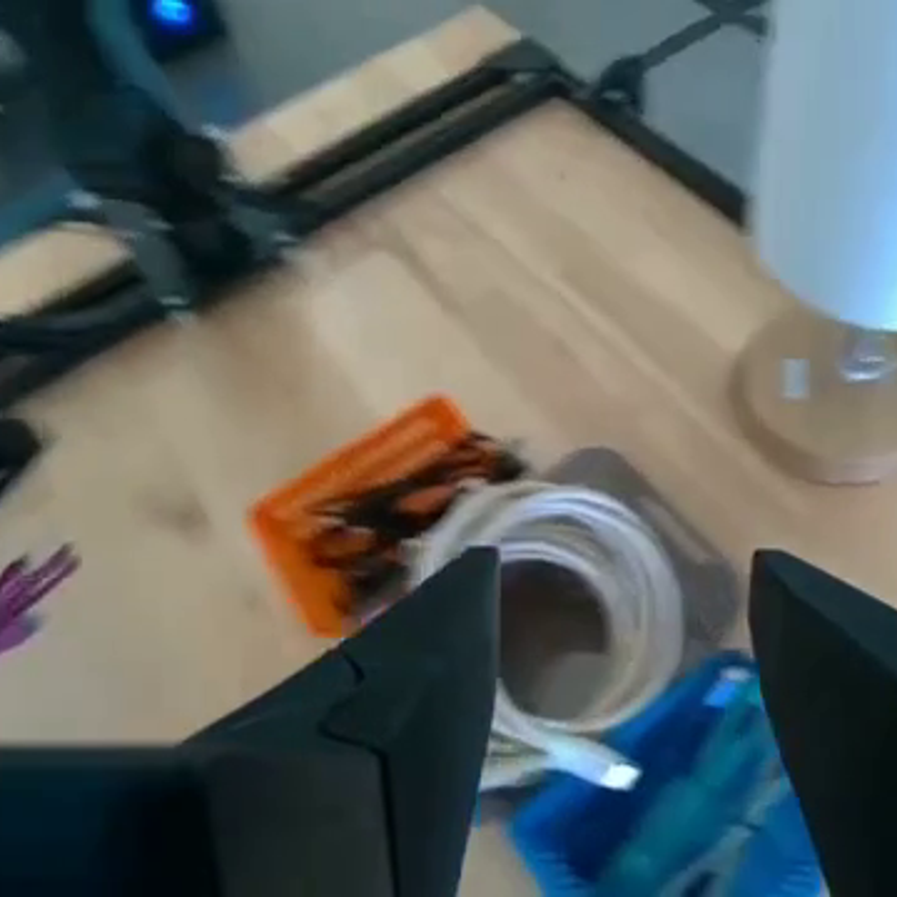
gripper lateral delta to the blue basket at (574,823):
left: 0.2 cm
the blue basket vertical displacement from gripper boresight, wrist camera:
down: 28.9 cm
